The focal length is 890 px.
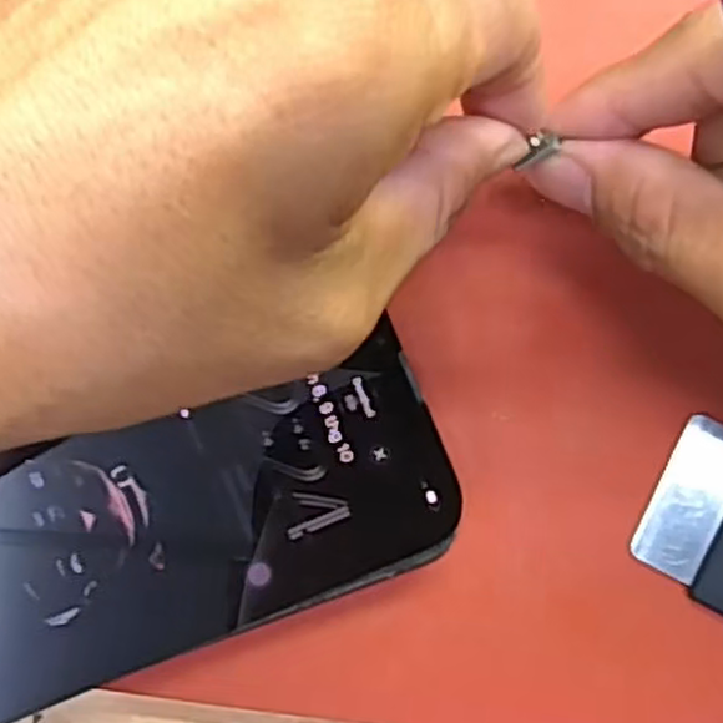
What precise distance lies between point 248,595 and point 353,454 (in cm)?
3.8

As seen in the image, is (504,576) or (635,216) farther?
(504,576)

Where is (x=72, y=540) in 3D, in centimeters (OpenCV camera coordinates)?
(-6.3, 3.8, 19.6)

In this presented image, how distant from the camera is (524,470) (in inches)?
8.24

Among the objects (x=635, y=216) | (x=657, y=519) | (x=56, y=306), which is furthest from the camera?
(x=657, y=519)

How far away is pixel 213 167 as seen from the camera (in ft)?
0.354

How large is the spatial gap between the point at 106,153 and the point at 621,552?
0.498 ft

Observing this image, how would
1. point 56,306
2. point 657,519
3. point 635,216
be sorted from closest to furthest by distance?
1. point 56,306
2. point 635,216
3. point 657,519

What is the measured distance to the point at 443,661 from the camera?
210 mm

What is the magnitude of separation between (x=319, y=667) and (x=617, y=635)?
0.223 feet

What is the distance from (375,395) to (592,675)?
8.2cm

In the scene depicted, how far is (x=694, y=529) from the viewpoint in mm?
208

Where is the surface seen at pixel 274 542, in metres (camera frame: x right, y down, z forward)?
(-0.019, 0.038, 0.196)

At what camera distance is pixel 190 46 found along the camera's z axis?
0.104 m

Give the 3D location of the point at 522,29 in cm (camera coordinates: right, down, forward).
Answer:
(2.5, -5.2, 13.7)

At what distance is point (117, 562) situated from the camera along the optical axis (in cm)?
19.7

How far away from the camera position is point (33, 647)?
0.197 meters

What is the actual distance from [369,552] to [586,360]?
0.066 m

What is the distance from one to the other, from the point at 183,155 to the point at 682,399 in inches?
5.63

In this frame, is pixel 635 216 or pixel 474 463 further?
pixel 474 463

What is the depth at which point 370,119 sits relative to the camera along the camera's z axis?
0.108m

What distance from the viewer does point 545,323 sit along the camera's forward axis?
20.8 centimetres
